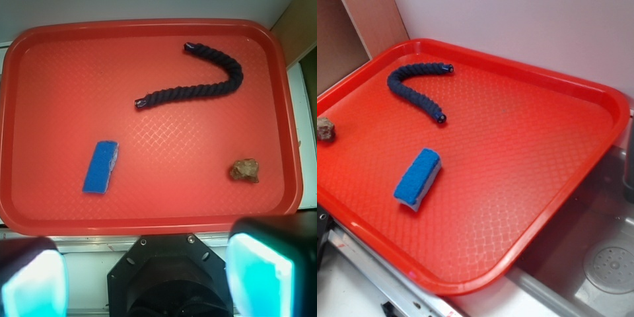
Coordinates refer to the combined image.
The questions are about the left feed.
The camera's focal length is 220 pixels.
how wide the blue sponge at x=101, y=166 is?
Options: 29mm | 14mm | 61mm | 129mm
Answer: 29mm
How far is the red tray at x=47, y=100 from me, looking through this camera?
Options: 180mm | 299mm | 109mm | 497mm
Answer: 299mm
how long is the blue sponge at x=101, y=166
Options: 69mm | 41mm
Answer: 69mm
